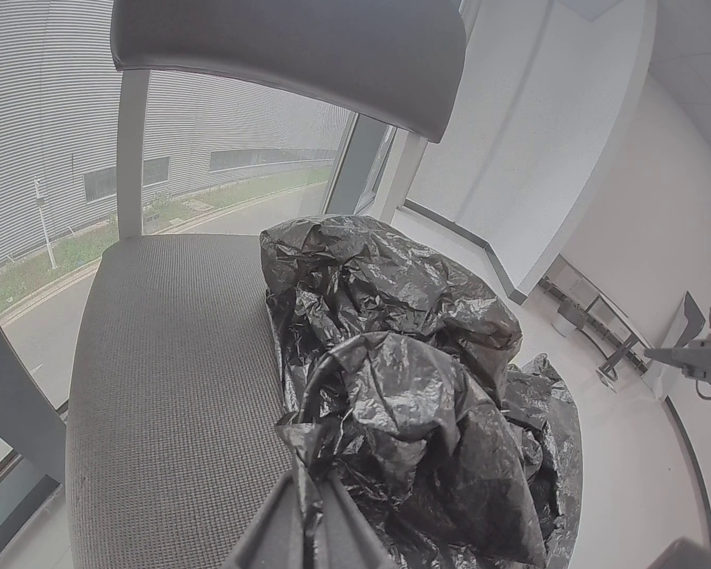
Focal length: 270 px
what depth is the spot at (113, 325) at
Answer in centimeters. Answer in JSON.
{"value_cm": 13.5}
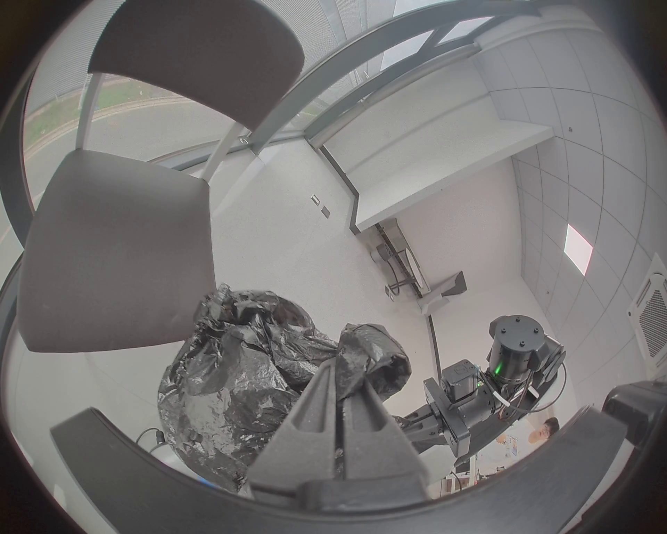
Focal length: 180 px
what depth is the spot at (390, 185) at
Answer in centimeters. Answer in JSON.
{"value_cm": 237.8}
